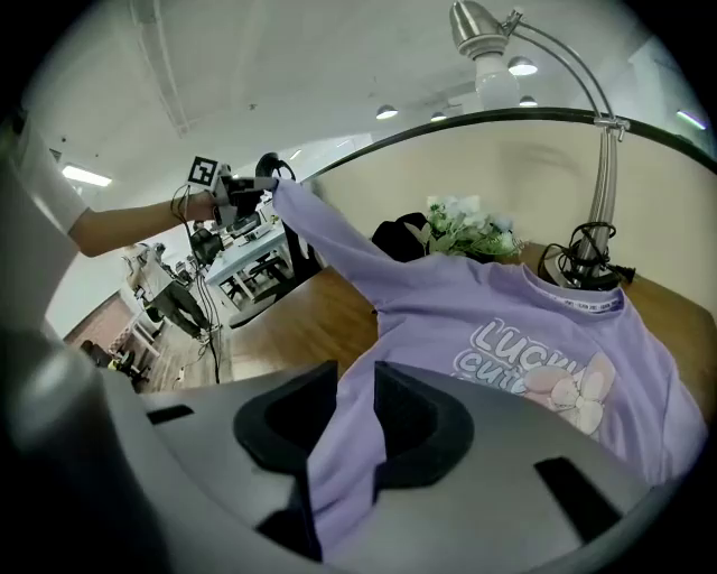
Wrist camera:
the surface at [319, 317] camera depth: 31.3cm.
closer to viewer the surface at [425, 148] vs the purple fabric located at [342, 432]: The purple fabric located at [342, 432].
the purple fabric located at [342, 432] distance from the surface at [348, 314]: 18.7cm.
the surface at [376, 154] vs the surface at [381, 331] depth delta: 22.5cm.
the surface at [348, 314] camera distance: 29.6cm.
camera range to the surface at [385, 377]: 8.4cm.
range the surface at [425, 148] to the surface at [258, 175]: 59.6cm.
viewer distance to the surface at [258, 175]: 54.1cm.
